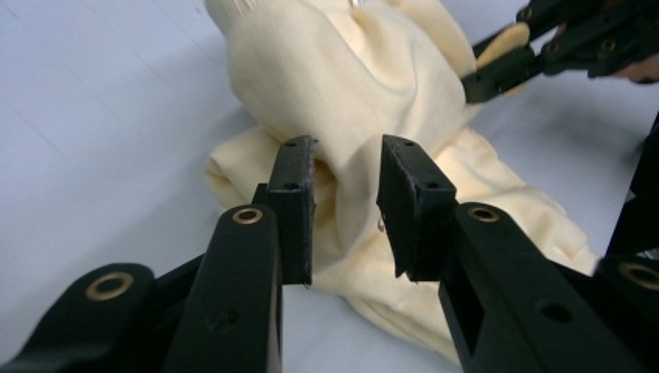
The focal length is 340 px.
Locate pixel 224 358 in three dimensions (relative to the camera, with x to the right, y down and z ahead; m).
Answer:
(-0.014, 0.023, 0.044)

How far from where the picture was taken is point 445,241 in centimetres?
8.3

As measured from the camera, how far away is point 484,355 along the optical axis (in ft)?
0.196

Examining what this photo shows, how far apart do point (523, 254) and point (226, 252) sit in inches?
2.23

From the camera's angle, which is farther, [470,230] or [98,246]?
[98,246]

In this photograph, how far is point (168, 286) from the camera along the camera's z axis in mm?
64

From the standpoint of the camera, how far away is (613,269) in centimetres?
6.4

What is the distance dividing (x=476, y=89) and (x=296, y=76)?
0.161 metres

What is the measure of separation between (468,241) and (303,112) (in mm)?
70

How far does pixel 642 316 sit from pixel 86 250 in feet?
0.719

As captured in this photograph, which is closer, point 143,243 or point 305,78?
point 305,78

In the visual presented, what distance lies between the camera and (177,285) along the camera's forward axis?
66 mm

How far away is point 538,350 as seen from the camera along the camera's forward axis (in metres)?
0.045

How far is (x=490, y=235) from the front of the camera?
69 mm

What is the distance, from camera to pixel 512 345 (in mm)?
51

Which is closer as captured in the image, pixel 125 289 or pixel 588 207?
pixel 125 289

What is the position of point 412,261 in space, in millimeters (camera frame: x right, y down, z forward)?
(21, 19, 86)

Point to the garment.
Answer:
[342,69]
